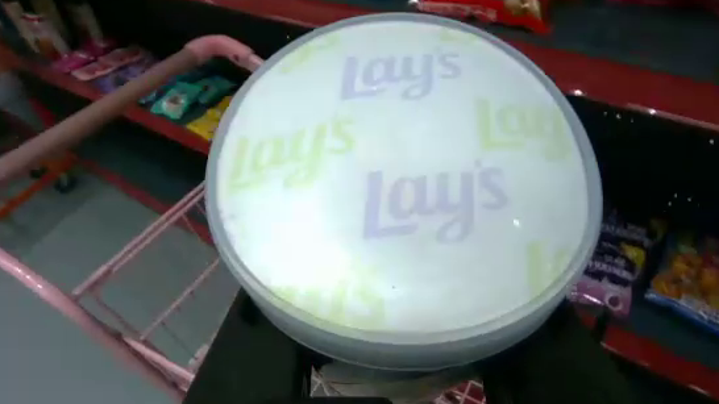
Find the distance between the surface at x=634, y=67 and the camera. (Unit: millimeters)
That's 441 mm.
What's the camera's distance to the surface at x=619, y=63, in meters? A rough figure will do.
The depth is 0.45 m.
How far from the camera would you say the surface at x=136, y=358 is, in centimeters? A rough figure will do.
Estimated at 46 cm.
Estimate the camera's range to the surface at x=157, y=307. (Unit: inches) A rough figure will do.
The surface at x=157, y=307 sits about 54 in away.
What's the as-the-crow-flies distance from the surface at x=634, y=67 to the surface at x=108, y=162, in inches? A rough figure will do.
I'd say 71 in.
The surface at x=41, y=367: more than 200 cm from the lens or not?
No
